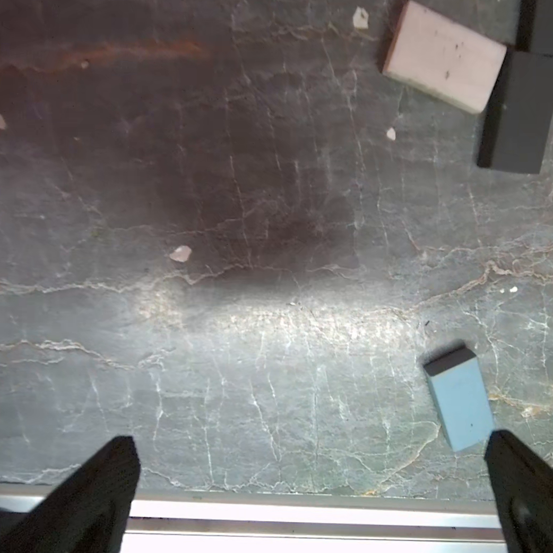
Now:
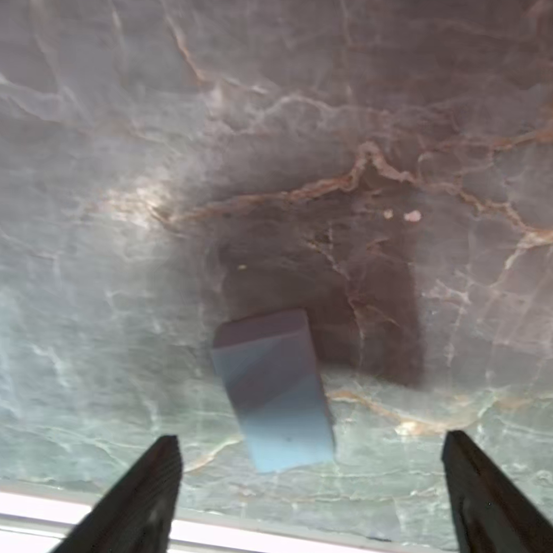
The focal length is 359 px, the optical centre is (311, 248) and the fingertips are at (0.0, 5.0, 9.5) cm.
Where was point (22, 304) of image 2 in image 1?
[328, 373]
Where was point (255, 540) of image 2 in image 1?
[443, 517]
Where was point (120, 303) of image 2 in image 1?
[376, 363]
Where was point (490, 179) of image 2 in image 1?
[546, 265]
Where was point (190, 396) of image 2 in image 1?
[408, 413]
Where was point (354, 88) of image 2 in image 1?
[481, 240]
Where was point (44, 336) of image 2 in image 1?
[336, 389]
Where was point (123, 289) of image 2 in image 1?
[378, 355]
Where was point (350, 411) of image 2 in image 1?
[494, 406]
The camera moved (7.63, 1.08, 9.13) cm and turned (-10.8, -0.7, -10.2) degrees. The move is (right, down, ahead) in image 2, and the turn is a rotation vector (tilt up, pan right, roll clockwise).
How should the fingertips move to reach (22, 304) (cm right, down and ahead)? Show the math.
In image 1: (328, 373)
Lens distortion: small
Corrected for the turn = (328, 373) rotated by (10.8, 0.7, 10.2) degrees = (316, 303)
Disparity in x = 316 - 22 = 294 px
Pixels from centre = 316 - 311 = 5 px
Depth = (focal length * move right - pixels from centre * move ahead) / disparity = (359 * 7.63 - 5 * 9.13) / 294 = (2739.17 - 45.65) / 294 = 2693.52 / 294 = 9.2 cm
Right of the camera = (x - centre x) * depth / focal length = (22 - 311) * 9.2 / 359 = -7.4 cm
Down from the camera = (y - centre y) * depth / focal length = (304 - 248) * 9.2 / 359 = 1.4 cm
Offset = (right, down, depth) - fingertips = (-7.4, 1.4, 9.2) - (0.0, 5.0, 9.5) = (-7.4, -3.6, -0.3) cm
Between the fingers? no
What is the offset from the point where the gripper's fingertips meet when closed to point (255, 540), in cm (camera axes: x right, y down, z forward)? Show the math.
In image 1: (443, 517)
Lens distortion: small
Corrected for the turn = (443, 517) rotated by (10.8, 0.7, 10.2) degrees = (394, 441)
Disparity in x = 394 - 255 = 139 px
Pixels from centre = 394 - 311 = 83 px
Depth = (focal length * move right - pixels from centre * move ahead) / disparity = (359 * 7.63 - 83 * 9.13) / 139 = (2739.17 - 757.79) / 139 = 1981.38 / 139 = 14.3 cm
Right of the camera ≈ -2.2 cm
Down from the camera ≈ 11.0 cm
Offset = (right, down, depth) - fingertips = (-2.2, 11.0, 14.3) - (0.0, 5.0, 9.5) = (-2.2, 6.0, 4.8) cm
Between the fingers? no
